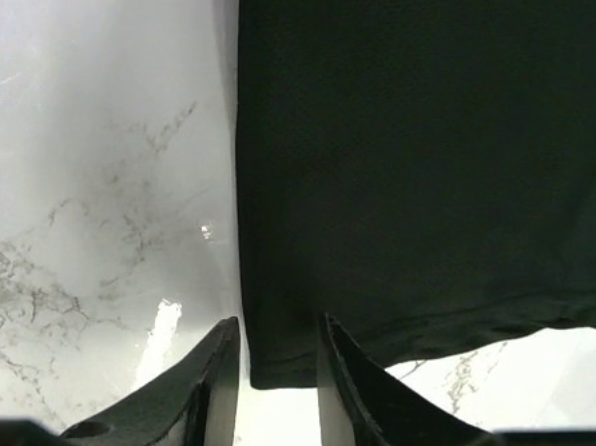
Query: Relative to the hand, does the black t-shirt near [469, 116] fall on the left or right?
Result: right
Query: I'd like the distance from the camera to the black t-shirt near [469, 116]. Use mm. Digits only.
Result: 134
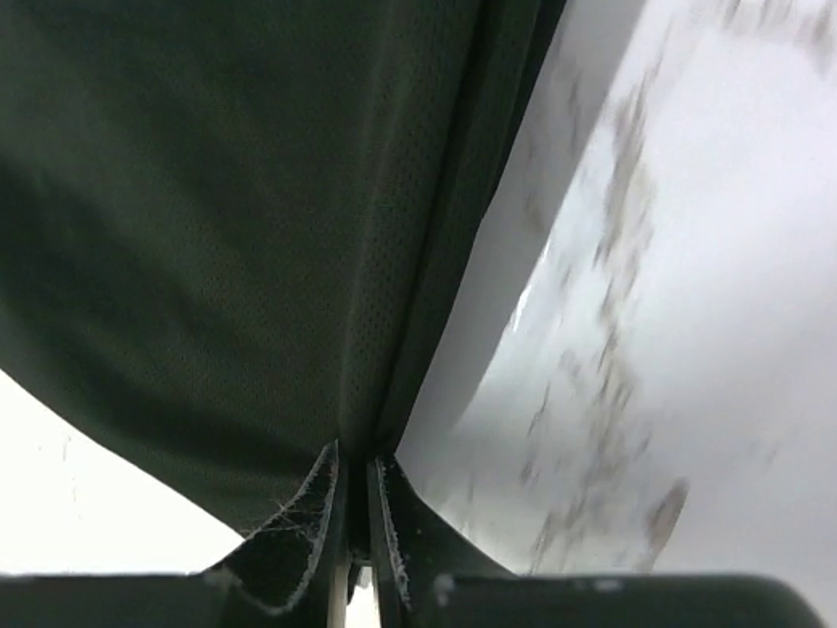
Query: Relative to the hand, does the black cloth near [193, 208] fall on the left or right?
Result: left
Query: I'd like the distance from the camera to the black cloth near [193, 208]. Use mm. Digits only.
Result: 164
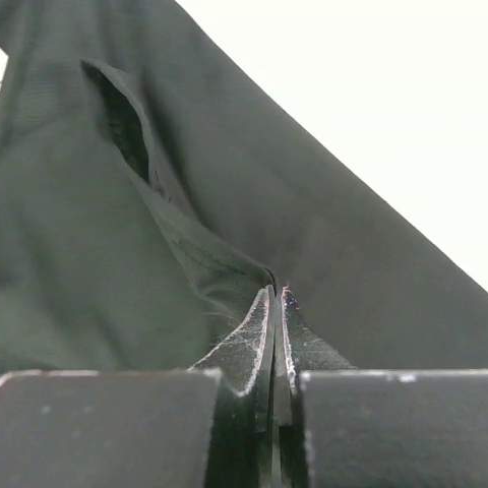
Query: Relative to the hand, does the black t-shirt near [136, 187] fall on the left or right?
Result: left
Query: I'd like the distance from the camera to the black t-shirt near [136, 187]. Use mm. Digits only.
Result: 186
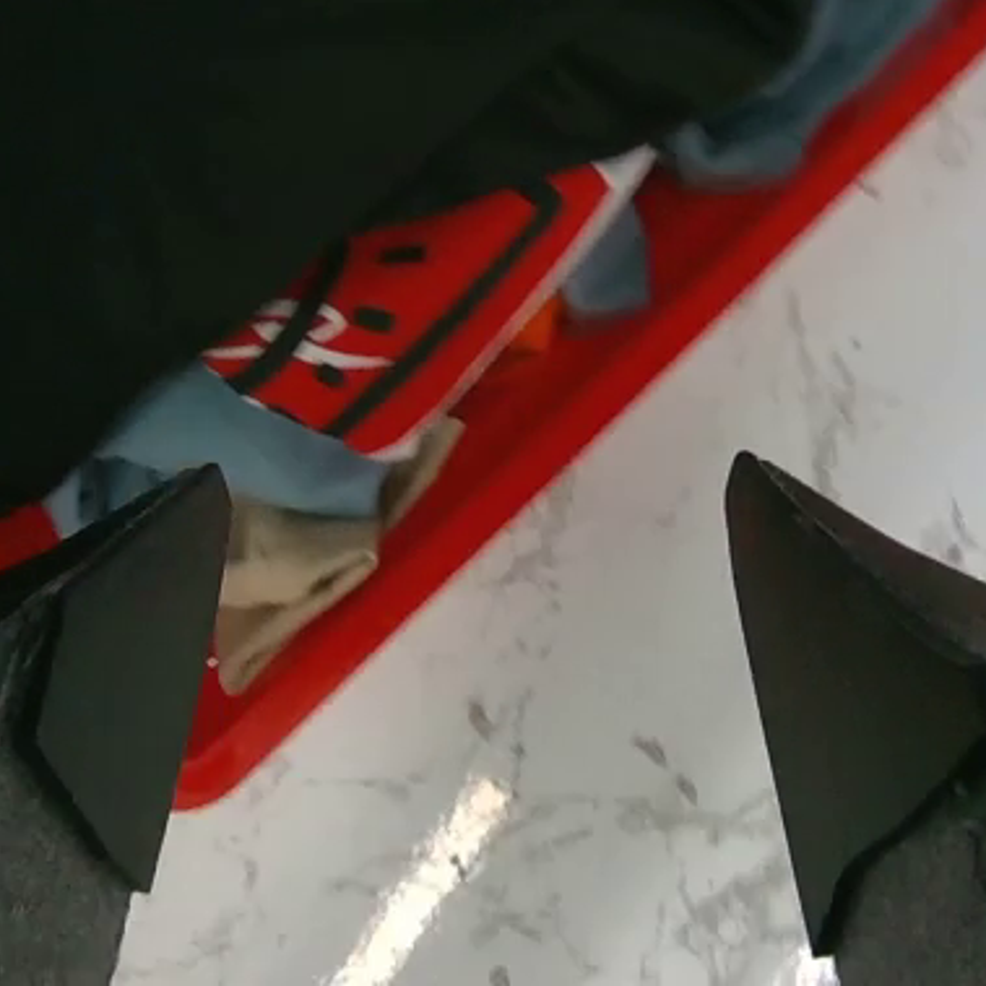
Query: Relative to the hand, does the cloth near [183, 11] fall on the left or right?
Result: left
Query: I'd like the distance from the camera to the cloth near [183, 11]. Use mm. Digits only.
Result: 214
